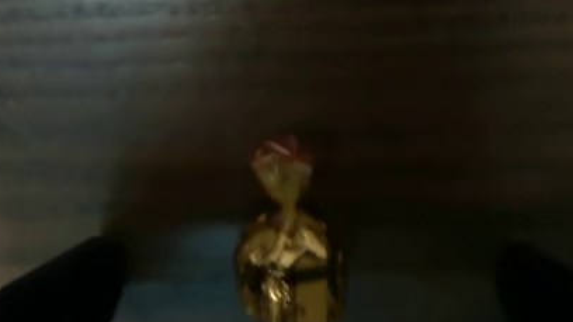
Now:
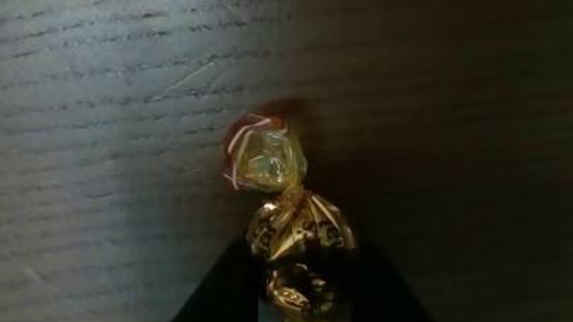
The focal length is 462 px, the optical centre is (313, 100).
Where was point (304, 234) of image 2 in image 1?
moved
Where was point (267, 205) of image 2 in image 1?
moved
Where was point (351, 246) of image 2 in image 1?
on the gripper
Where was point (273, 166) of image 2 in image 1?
moved
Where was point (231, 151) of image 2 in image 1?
moved
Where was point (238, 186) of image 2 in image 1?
moved
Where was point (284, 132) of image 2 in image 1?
moved
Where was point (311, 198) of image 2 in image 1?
moved
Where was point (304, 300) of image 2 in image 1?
moved
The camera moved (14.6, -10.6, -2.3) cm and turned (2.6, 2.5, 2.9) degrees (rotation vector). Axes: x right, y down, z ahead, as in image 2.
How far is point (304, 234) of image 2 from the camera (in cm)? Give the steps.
Same point in image 1: it moved, so can't triangulate
Estimated depth ≈ 8.5 cm
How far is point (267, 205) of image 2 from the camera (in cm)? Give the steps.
Same point in image 1: it moved, so can't triangulate
Estimated depth ≈ 8.8 cm
